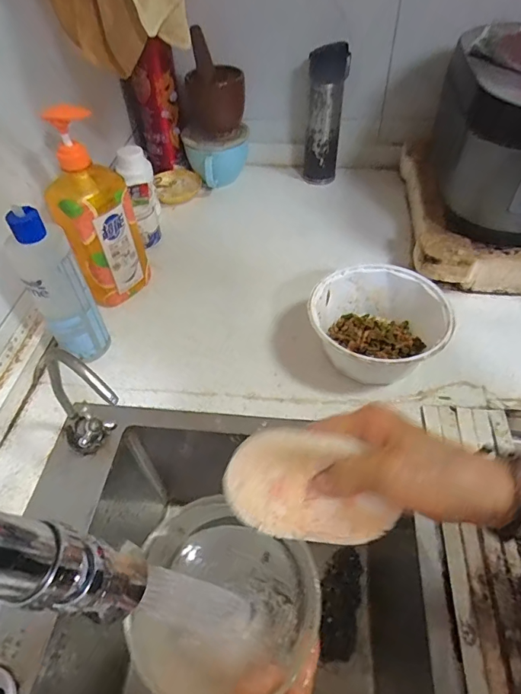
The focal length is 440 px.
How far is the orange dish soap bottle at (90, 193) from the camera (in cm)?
58.3
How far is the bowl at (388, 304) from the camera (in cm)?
55.8
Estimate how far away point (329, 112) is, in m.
0.76
